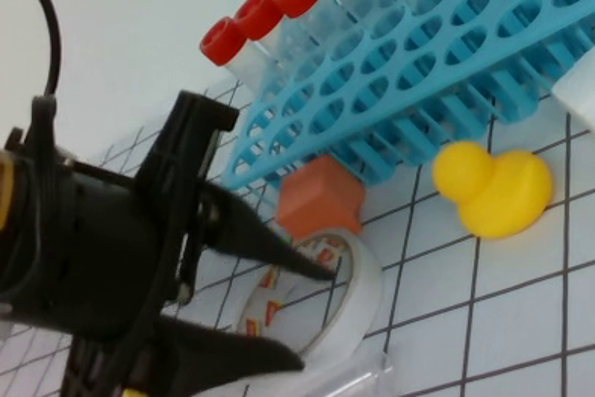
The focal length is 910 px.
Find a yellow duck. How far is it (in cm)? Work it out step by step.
Position in the image: (500, 194)
Endpoints: (435, 182), (547, 202)
Apparent span = sqrt((547 - 435)^2 + (202 - 182)^2) = 114 px
Actual span: about 4.9 cm
Depth = focal length * actual span / apparent span = 910 * 4.9 / 114 = 39.1 cm
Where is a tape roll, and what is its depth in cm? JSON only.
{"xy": [332, 244], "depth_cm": 45.8}
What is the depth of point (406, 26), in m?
0.49
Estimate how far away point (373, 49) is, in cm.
50.3
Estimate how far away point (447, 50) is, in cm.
45.2
